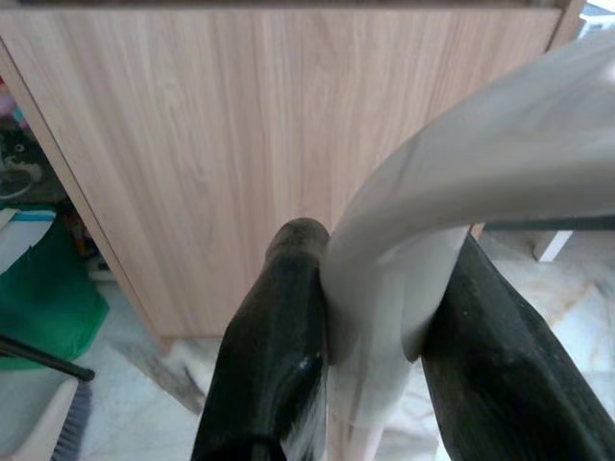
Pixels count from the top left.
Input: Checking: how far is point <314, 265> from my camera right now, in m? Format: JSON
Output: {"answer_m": 0.071}
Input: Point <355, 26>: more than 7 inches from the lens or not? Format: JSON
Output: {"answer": true}
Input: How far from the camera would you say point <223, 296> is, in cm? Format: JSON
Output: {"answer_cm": 67.4}
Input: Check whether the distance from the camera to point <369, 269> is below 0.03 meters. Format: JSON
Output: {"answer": false}
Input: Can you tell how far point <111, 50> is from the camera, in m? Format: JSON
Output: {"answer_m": 0.379}
